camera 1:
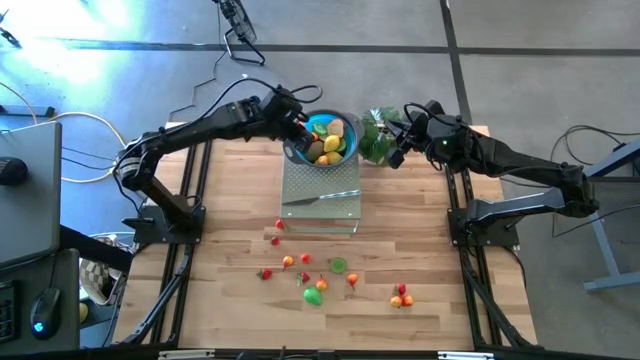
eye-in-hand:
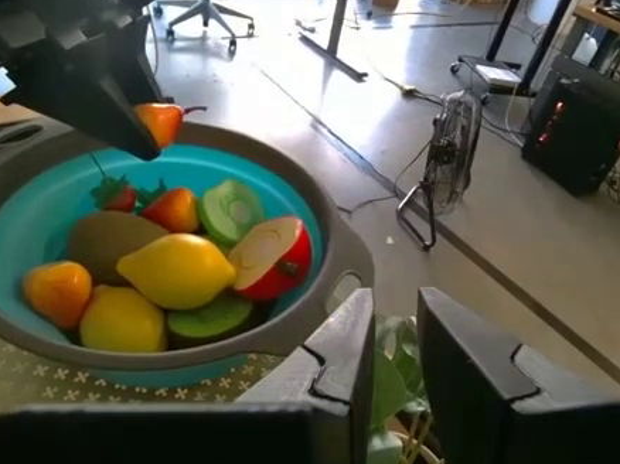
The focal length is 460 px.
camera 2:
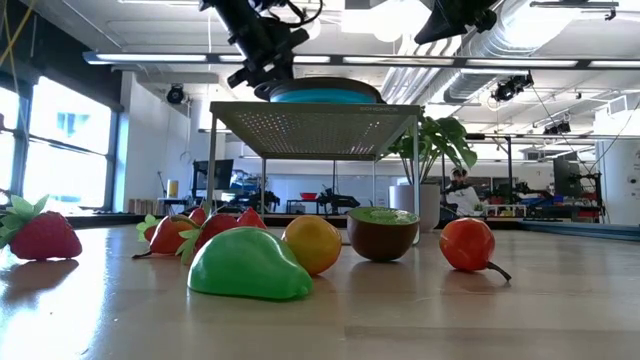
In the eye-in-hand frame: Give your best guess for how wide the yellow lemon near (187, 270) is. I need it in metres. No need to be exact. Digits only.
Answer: 0.05
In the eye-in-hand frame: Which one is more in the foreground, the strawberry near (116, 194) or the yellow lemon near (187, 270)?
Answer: yellow lemon
